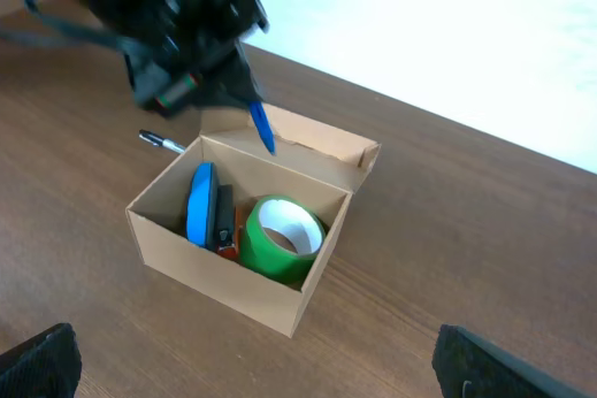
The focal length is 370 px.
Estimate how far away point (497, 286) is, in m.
0.443
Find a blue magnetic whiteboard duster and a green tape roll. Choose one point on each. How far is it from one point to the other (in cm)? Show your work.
Blue magnetic whiteboard duster: pixel (203, 194), depth ≈ 41.3 cm
Green tape roll: pixel (280, 214), depth ≈ 43.9 cm
Difference across the image ≈ 8.9 cm
Depth difference = 43.9 − 41.3 = 2.6 cm
Total distance = √(difference across the image² + depth difference²) = √(8.9² + 2.6²) = 9.3 cm
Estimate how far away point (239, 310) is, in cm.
40.9
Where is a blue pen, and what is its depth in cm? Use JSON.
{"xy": [257, 107], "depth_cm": 32.1}
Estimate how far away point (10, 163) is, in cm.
54.4
